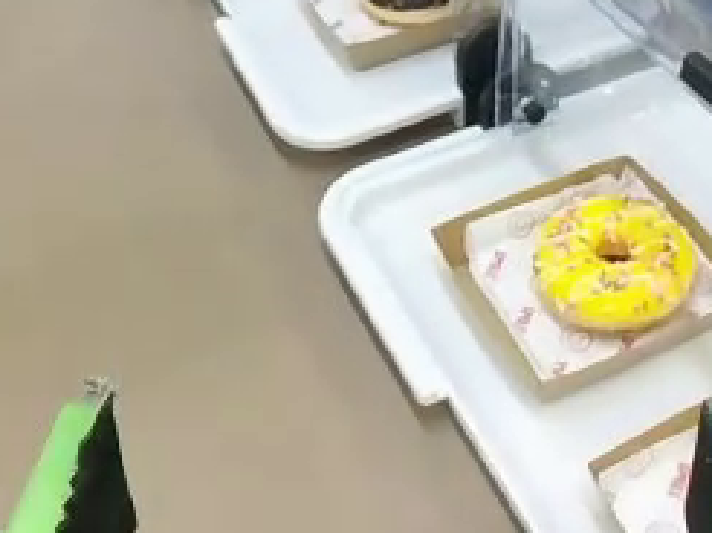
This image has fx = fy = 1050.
Q: How far off is the yellow donut from whoever took this picture?
Options: 0.323 m | 0.581 m
A: 0.581 m
Q: Does a 0.2 m opening suffice to grasp the yellow donut across its width?
Options: No | Yes
A: Yes
